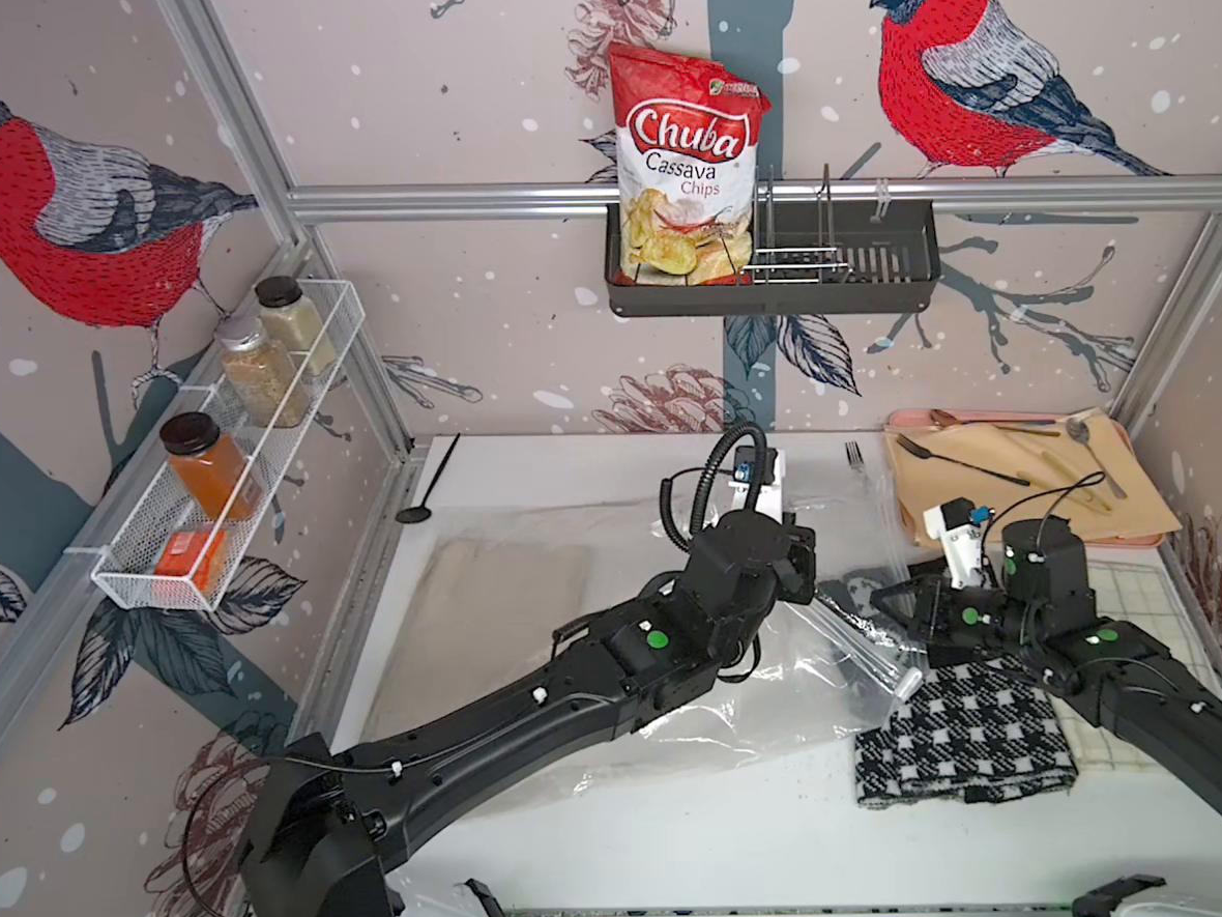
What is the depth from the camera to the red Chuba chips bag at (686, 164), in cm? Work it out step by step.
Actual span ≈ 15.7 cm
Opposite edges: (616, 164), (757, 164)
Span in the image = 757 - 616 = 141 px
Focal length ≈ 750 px
Depth = focal length × actual span / span in the image = 750 × 15.7 / 141 = 83.5 cm
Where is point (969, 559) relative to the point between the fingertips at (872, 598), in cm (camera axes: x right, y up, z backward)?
8.5, 4.8, 6.5
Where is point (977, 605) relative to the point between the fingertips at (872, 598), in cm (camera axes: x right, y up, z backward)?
7.9, 0.7, 10.3
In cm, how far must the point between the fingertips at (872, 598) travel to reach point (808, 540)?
20.6
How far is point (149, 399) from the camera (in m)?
0.762
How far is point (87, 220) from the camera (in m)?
0.689
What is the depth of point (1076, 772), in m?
0.845
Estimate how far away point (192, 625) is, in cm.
81.0
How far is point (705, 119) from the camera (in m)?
0.787
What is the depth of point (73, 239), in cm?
67.5
